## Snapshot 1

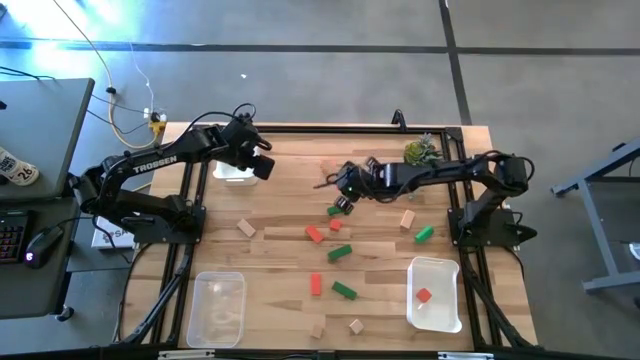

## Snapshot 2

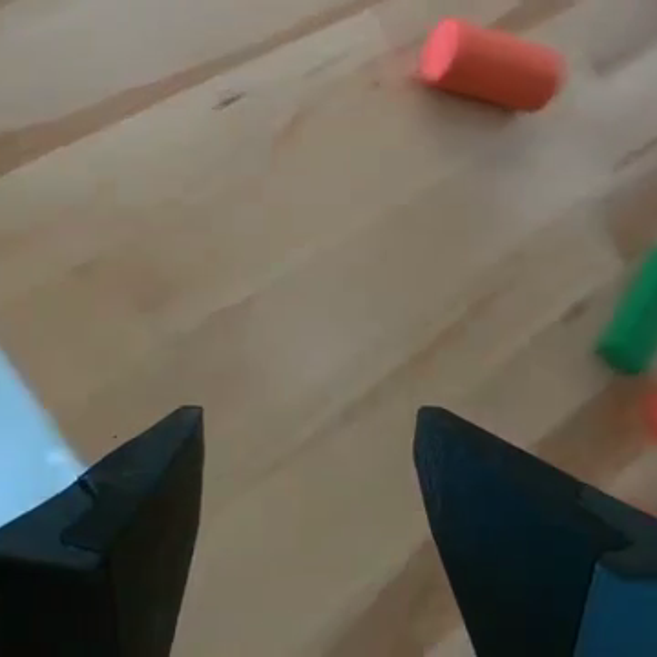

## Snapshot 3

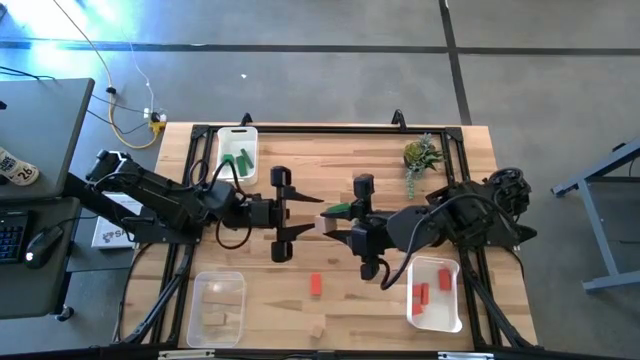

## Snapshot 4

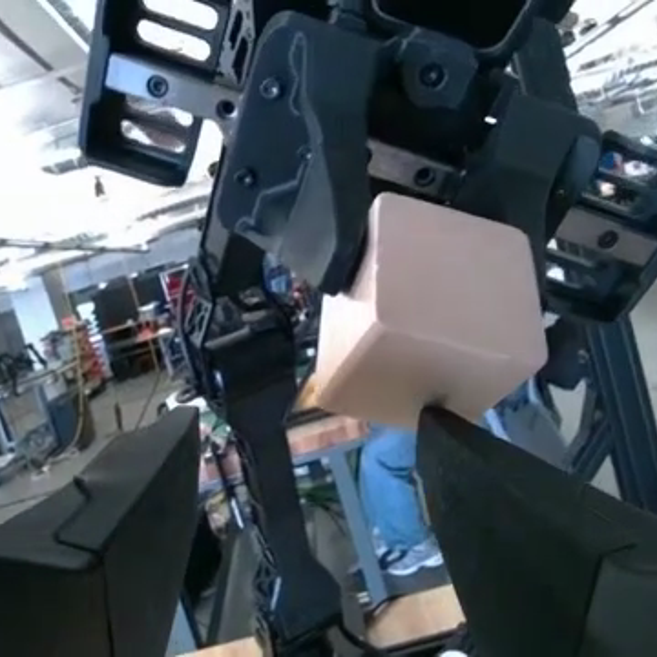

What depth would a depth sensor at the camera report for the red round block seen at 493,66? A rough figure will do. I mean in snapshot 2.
11 inches.
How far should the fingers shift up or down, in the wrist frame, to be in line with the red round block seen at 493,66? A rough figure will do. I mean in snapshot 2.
It's 3 inches up.
